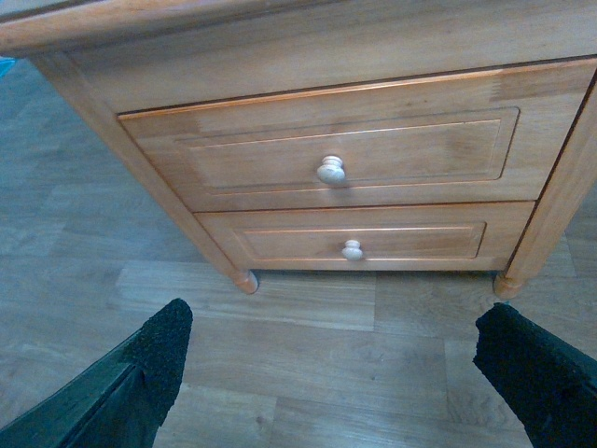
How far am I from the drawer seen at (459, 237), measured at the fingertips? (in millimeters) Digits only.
367

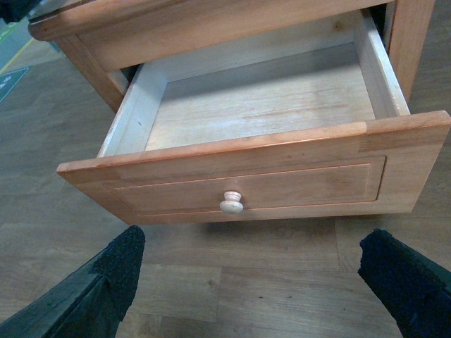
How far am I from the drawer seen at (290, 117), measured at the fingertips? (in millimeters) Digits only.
318

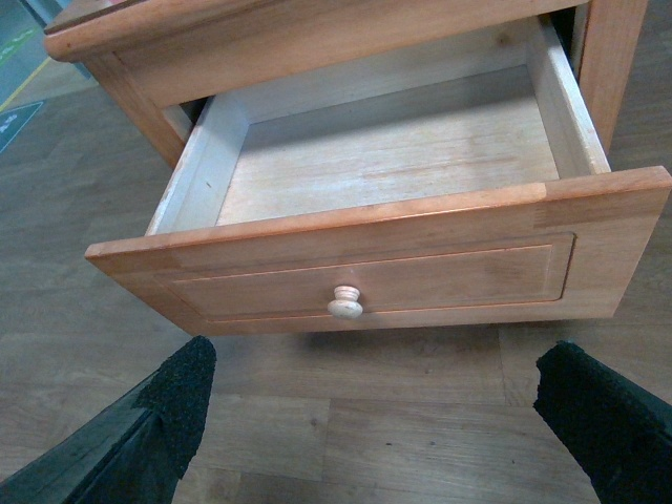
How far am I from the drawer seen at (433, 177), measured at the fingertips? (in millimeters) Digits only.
317

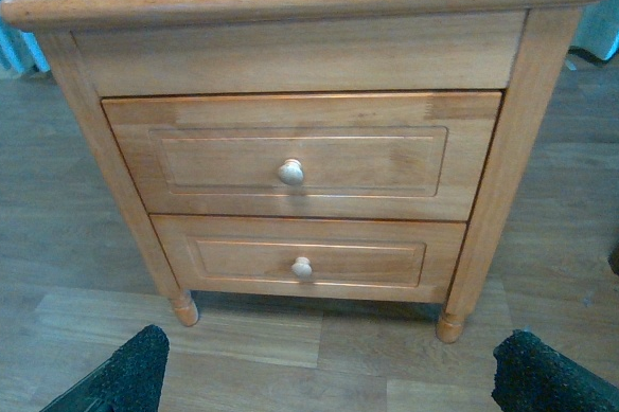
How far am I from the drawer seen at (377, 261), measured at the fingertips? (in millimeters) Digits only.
434

